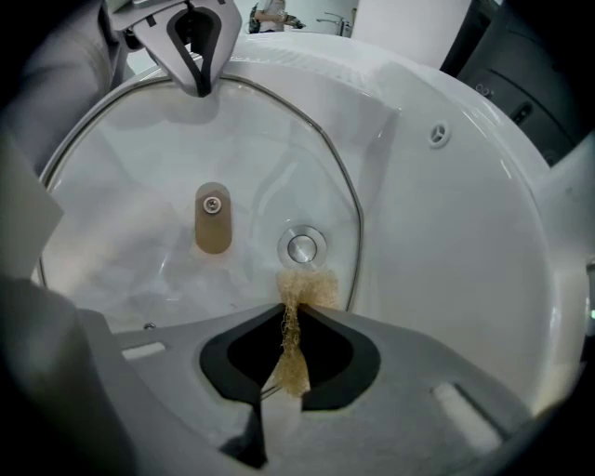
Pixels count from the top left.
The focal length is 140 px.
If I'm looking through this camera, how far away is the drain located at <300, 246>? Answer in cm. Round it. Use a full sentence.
The z-distance from the camera to the drain located at <300, 246> is 17 centimetres.
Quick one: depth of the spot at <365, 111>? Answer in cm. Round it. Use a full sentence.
From where the picture was taken, the spot at <365, 111> is about 14 centimetres away.
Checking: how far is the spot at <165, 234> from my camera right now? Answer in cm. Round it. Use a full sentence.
Relative to the camera, the spot at <165, 234> sits at a depth of 15 centimetres.
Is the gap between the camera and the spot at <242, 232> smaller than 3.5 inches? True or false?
False
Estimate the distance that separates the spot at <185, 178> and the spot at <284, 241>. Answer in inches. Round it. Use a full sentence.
The actual distance between the spot at <185, 178> and the spot at <284, 241> is close to 7 inches.
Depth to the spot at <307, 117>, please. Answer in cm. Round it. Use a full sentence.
Measured from the camera, the spot at <307, 117> is 17 centimetres away.
